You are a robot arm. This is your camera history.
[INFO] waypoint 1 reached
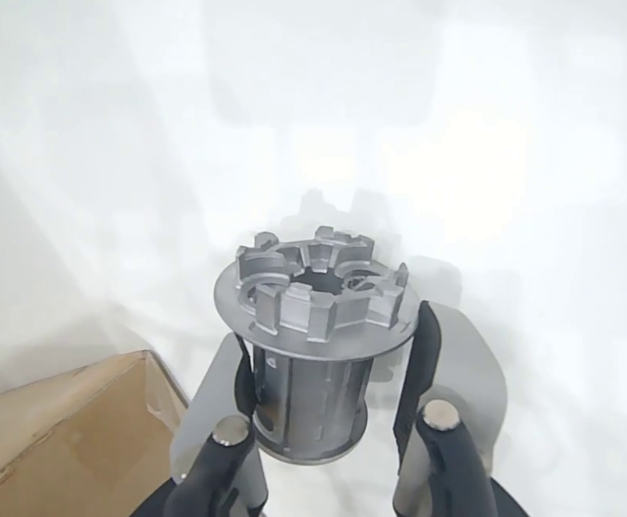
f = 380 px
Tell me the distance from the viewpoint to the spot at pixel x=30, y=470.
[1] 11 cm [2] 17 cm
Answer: 1
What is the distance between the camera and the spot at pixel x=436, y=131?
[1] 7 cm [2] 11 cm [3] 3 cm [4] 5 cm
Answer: 2
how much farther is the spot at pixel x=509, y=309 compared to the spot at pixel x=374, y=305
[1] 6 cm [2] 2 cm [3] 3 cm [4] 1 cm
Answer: 3
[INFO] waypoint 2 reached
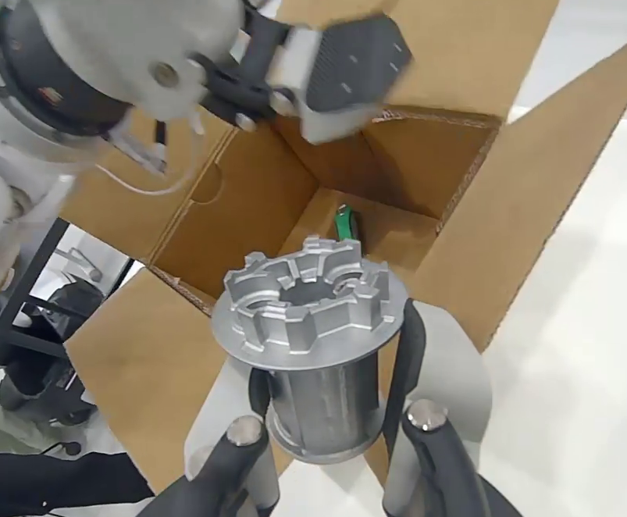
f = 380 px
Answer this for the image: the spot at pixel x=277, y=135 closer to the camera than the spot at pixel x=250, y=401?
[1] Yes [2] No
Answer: 2
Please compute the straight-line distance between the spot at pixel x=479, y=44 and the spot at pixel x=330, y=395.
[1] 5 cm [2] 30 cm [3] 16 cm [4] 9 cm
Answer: 2
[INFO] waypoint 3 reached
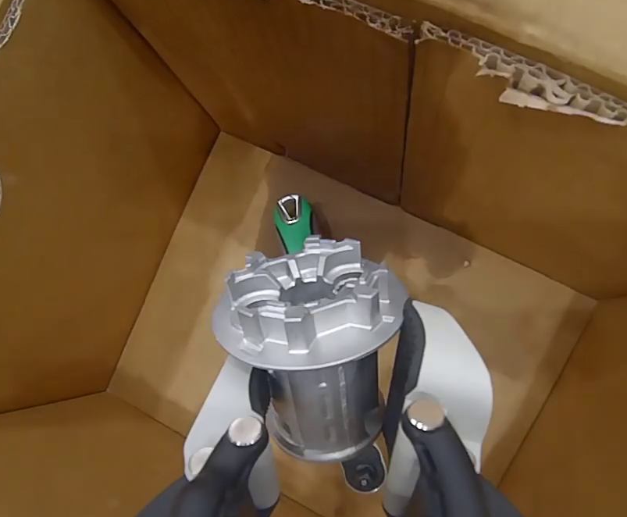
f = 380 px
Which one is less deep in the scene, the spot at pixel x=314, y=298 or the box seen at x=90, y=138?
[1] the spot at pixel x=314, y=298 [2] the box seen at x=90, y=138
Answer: 1
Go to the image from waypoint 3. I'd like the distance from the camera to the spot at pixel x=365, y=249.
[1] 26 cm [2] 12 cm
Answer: 1
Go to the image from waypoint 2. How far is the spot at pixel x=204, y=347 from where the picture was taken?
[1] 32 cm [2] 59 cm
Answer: 1
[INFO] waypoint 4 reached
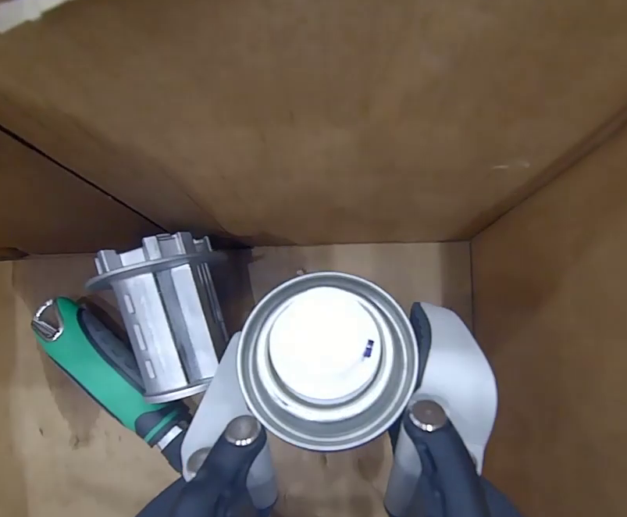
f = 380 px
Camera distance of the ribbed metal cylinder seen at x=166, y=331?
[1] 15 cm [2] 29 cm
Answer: 1
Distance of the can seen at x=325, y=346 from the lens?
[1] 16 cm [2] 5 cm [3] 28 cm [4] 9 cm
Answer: 4
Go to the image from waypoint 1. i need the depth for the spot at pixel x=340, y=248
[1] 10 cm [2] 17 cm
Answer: 1
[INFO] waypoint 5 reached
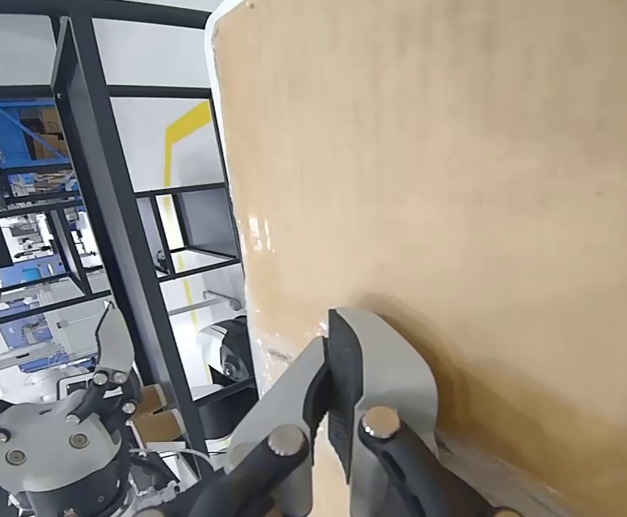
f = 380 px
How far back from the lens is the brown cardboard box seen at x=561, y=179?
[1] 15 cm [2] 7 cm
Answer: 2
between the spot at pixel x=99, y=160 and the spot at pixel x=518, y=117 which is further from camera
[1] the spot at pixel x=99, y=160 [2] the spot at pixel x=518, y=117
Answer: 1
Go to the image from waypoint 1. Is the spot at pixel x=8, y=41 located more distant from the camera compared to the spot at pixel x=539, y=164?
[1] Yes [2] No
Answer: 1
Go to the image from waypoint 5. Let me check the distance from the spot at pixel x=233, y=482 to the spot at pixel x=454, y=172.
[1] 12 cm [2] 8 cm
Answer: 2
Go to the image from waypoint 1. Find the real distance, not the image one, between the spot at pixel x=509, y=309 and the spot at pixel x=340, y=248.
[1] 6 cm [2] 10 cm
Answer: 1
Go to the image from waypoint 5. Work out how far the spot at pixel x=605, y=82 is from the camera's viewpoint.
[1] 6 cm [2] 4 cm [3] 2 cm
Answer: 1
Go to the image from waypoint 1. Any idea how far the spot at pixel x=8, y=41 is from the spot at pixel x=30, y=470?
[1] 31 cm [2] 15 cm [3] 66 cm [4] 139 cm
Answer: 2
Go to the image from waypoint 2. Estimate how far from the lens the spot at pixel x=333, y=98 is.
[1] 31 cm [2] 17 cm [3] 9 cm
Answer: 2
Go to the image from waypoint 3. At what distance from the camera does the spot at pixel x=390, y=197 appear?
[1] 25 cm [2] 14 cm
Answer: 1
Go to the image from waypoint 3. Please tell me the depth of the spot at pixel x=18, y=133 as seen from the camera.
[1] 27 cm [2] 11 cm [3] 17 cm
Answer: 3
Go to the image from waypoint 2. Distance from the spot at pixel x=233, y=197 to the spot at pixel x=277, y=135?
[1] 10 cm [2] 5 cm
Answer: 1
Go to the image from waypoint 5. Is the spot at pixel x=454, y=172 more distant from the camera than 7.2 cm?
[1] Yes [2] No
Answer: 1
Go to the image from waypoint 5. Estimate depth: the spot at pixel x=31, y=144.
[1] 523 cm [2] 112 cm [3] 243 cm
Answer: 3
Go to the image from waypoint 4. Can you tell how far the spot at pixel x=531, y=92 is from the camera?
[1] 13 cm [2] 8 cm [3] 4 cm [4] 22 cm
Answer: 2
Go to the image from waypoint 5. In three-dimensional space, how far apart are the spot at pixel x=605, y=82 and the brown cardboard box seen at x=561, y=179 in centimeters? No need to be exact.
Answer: 2 cm
